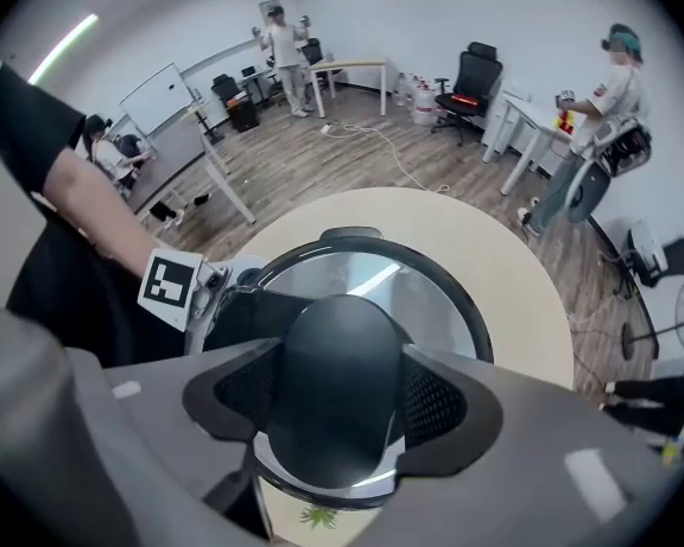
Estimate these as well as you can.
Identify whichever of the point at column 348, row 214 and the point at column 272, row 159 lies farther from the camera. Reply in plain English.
As for the point at column 348, row 214 and the point at column 272, row 159, the farther away is the point at column 272, row 159.
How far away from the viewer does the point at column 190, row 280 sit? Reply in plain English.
In camera coordinates, the point at column 190, row 280 has a depth of 0.18 meters.
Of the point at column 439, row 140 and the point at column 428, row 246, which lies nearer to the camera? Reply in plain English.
Comparing how far the point at column 439, row 140 and the point at column 428, row 246 are from the camera, the nearer is the point at column 428, row 246.
